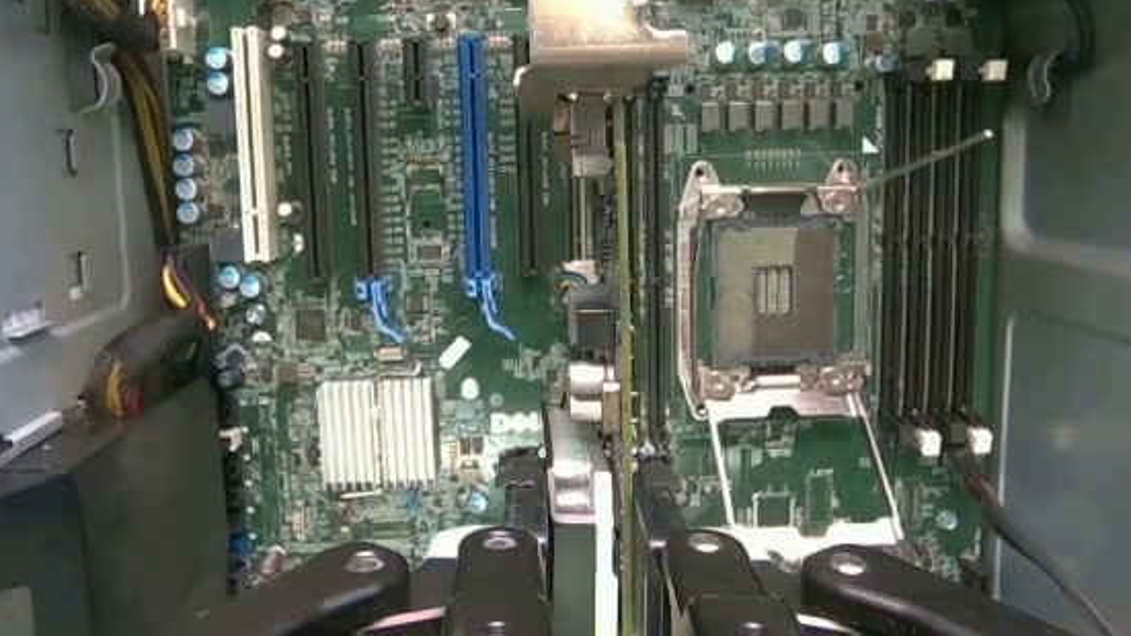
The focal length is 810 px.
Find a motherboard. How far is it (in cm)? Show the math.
Pixel: (430, 284)
Edges: (181, 220), (994, 213)
Span in the image = sqrt((994 - 181)^2 + (220 - 213)^2) = 813 px
Real span: about 31.6 cm
Depth = focal length * real span / span in the image = 810 * 31.6 / 813 = 31.5 cm
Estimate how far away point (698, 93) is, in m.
0.311
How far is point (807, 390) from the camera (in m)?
0.317
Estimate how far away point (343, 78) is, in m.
0.305
